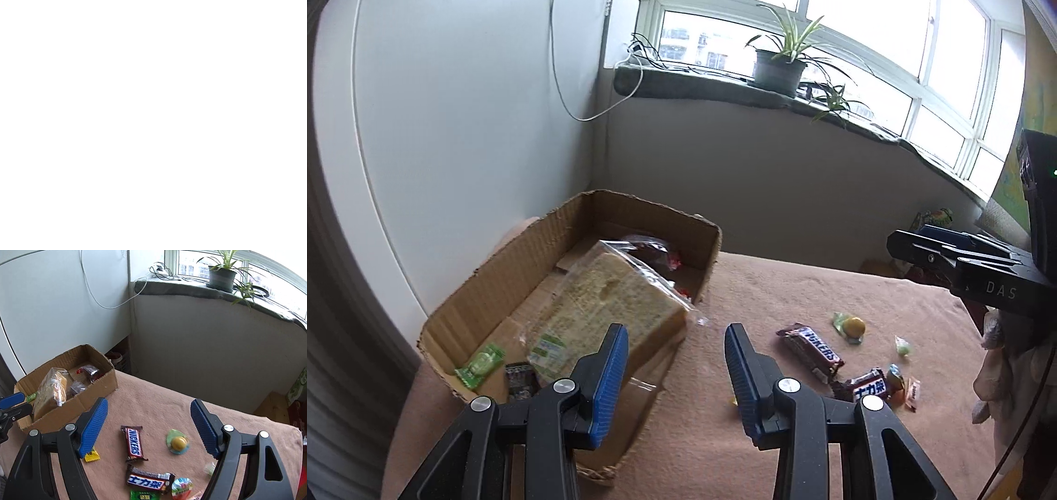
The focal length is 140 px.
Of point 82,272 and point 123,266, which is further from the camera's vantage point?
point 123,266

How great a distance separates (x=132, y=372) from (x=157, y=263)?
33.48 inches

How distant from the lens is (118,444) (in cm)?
22.5

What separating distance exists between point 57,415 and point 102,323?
0.47 metres

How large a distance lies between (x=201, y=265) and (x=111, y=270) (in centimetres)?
99.3

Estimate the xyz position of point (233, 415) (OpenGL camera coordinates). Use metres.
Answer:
(0.185, -0.096, -0.265)

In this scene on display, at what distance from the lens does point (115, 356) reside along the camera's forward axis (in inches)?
31.98

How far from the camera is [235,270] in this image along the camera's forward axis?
15.38 inches

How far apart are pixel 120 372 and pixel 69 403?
6.80 inches

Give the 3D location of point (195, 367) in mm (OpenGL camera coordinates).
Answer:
(238, 41, -748)

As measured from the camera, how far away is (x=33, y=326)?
266 millimetres

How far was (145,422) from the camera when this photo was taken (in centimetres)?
26.1

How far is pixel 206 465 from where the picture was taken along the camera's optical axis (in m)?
0.19

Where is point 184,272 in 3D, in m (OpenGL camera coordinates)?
(0.325, 0.994, -1.040)

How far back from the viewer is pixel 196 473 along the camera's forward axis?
18.4 cm

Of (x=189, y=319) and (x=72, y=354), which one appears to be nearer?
(x=72, y=354)

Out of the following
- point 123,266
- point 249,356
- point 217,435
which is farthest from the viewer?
point 249,356

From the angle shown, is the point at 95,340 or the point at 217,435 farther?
the point at 95,340

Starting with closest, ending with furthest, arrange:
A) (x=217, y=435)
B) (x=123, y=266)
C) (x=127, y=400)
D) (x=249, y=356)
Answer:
(x=217, y=435), (x=127, y=400), (x=123, y=266), (x=249, y=356)

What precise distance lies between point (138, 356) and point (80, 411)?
2.211 ft

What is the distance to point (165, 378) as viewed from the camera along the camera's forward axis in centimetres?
90.2

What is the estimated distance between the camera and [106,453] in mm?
208

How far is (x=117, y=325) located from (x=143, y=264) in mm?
421
